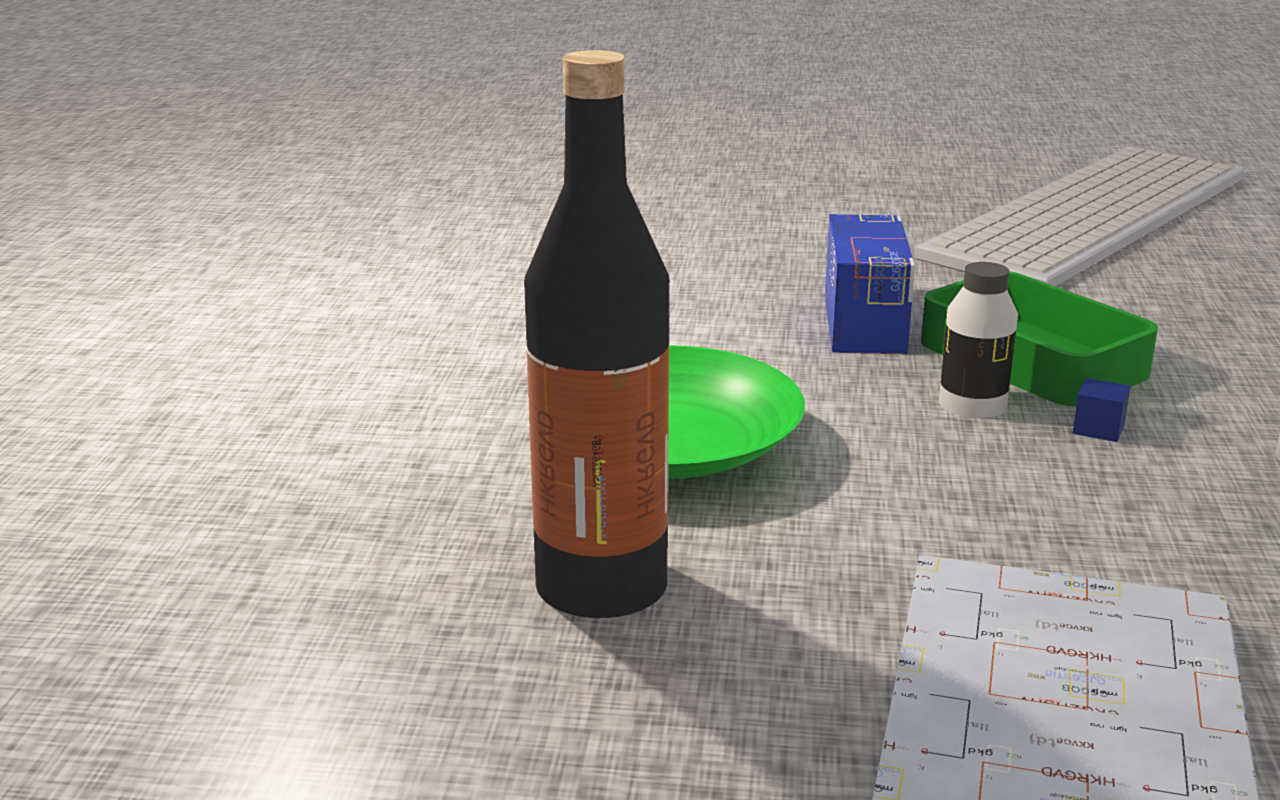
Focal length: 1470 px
Prompt: Which lies at the greater depth: the spot at (x=17, y=664) or the box near (x=868, y=284)?
Response: That would be the box near (x=868, y=284).

Prompt: What is the distance between the camera and the cube near (x=1101, y=409)? Measure in mm.
Response: Looks like 999mm.

Prompt: Which sits in front relative to the camera, the tray near (x=1063, y=331) or the spot at (x=471, y=652)?
Response: The spot at (x=471, y=652) is nearer the lens.

Prompt: I need the actual distance from the box near (x=868, y=284) to the spot at (x=17, y=664), not the on-screen one. Measure in mm.
Response: I get 647mm.

Prompt: Which one is closer up, the spot at (x=590, y=170) or the bottle near (x=979, y=344)?
Response: Closer: the spot at (x=590, y=170)

Prompt: I'd like to know the distance between the tray near (x=1063, y=331) and the cube near (x=1101, y=409). Measure in mm.
Response: 173mm

Prompt: How much farther from the camera is the spot at (x=238, y=129) than the spot at (x=727, y=452)? Measure in mm.
Response: Close to 756mm.

